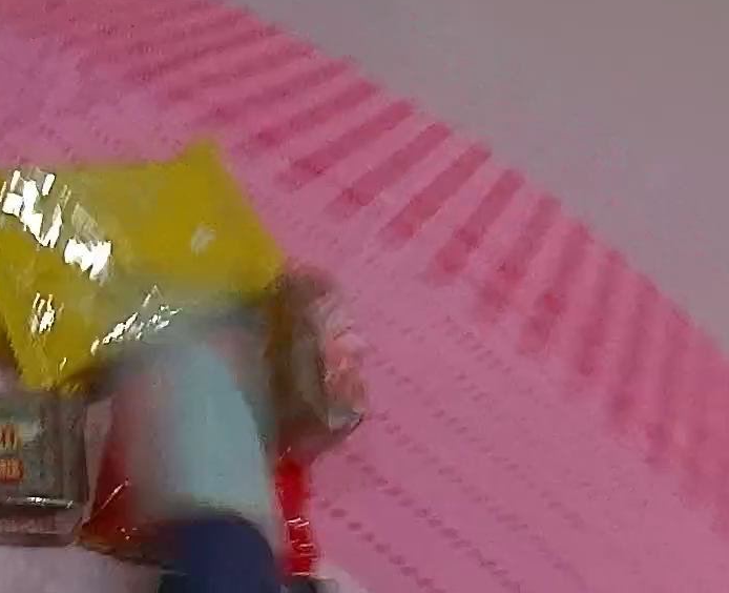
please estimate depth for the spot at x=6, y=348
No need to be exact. 0.16m
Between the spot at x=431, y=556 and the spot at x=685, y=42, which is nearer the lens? the spot at x=431, y=556
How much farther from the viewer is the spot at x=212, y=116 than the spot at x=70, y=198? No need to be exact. 0.13m
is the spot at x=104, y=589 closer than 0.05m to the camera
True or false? false
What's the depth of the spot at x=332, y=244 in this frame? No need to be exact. 0.26m
